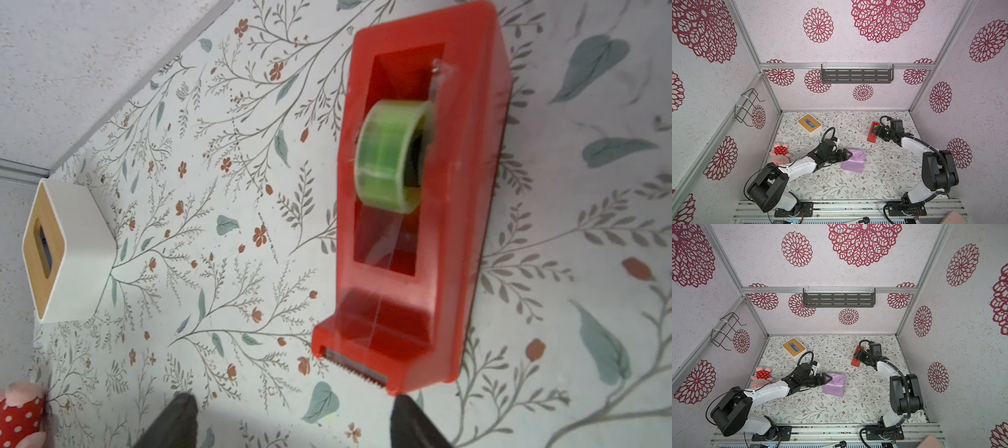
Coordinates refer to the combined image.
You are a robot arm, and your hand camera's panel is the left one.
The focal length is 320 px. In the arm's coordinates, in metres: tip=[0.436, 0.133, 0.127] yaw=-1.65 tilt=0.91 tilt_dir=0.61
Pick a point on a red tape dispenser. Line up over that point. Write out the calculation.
Red tape dispenser: pixel (470, 197)
Where the gripper would land: (367, 382)
Error right in the image ≈ 0.039 m
Error up in the image ≈ 0.069 m
Image right, in the arm's axes = (cos(yaw), sin(yaw)) = (cos(-1.65), sin(-1.65)) = (-0.079, -0.997)
Image up, in the arm's axes = (-sin(yaw), cos(yaw)) = (0.997, -0.079)
Move = error right · image right + error up · image up = 0.039 · (-0.079, -0.997) + 0.069 · (0.997, -0.079) = (0.066, -0.044) m
Target = tip + move = (0.436, 0.133) + (0.066, -0.044) = (0.502, 0.089) m
Distance to move = √(0.066² + (-0.044)²) = 0.079 m
Lined up to begin with (within 0.02 m)? 0.079 ≥ 0.02, so no
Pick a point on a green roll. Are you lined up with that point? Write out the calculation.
Green roll: pixel (389, 167)
Where the gripper would land: (367, 382)
Error right in the image ≈ 0.018 m
Error up in the image ≈ 0.078 m
Image right, in the arm's axes = (cos(yaw), sin(yaw)) = (cos(-1.65), sin(-1.65)) = (-0.079, -0.997)
Image up, in the arm's axes = (-sin(yaw), cos(yaw)) = (0.997, -0.079)
Move = error right · image right + error up · image up = 0.018 · (-0.079, -0.997) + 0.078 · (0.997, -0.079) = (0.076, -0.024) m
Target = tip + move = (0.436, 0.133) + (0.076, -0.024) = (0.512, 0.109) m
Distance to move = √(0.076² + (-0.024)²) = 0.080 m
Lined up (within 0.02 m)? 0.080 ≥ 0.02, so no
